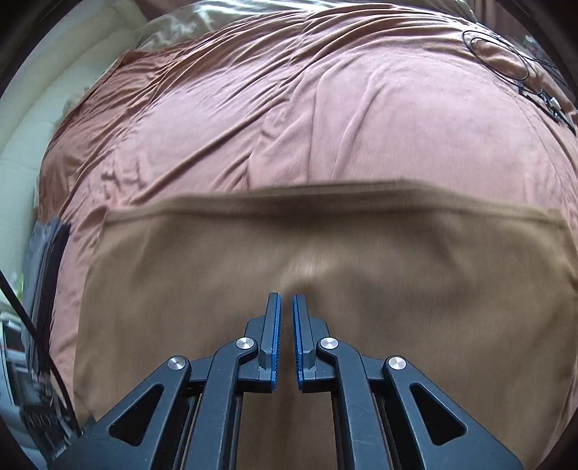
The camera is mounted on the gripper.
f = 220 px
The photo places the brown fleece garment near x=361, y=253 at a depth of 13.0 cm.
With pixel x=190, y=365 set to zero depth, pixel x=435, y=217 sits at 5.5 cm.
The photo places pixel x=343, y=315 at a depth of 12.1 cm.
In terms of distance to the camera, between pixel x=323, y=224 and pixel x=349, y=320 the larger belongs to pixel x=323, y=224.
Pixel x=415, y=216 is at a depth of 12.7 cm.
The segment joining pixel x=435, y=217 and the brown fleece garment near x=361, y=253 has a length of 5.5 cm.
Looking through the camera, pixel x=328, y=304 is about 12.5 cm away.
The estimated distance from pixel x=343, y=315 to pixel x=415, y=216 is 7.6 cm.
